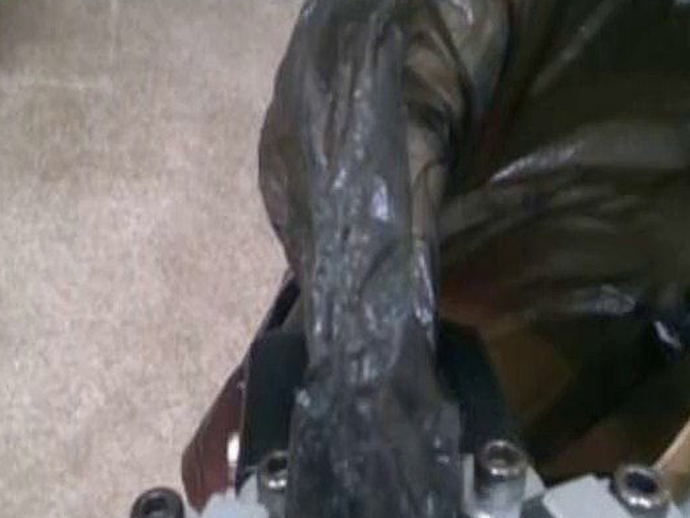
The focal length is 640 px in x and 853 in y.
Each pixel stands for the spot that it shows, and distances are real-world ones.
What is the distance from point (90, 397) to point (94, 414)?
0.018 m

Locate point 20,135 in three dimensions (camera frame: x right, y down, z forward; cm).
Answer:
(-43.5, -12.5, 84.8)

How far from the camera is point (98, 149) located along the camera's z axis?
865 millimetres

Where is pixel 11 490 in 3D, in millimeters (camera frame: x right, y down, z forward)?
(-300, 157, 558)

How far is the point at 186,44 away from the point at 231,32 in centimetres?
8.7

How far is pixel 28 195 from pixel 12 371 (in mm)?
218

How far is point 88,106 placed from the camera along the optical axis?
920 mm

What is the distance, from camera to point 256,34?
45.07 inches

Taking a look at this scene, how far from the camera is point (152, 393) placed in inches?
25.73

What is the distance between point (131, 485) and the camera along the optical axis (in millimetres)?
587

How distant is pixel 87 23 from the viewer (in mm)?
1044

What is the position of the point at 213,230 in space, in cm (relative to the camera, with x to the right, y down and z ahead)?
(-16.7, -2.7, 82.3)

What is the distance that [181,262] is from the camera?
2.540 ft

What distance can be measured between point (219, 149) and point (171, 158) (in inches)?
2.80

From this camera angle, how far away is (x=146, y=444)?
61.6 cm

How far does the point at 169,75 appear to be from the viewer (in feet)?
3.302
